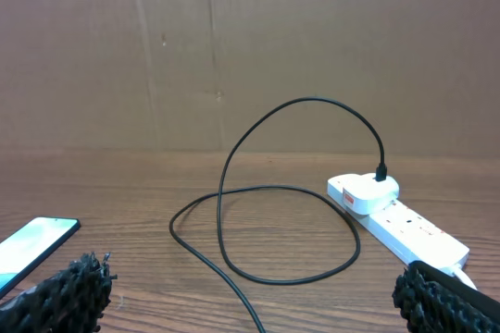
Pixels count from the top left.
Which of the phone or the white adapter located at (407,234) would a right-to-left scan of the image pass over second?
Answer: the phone
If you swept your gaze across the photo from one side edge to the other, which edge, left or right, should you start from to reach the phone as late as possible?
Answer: right
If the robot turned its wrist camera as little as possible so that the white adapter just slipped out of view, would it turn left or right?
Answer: left
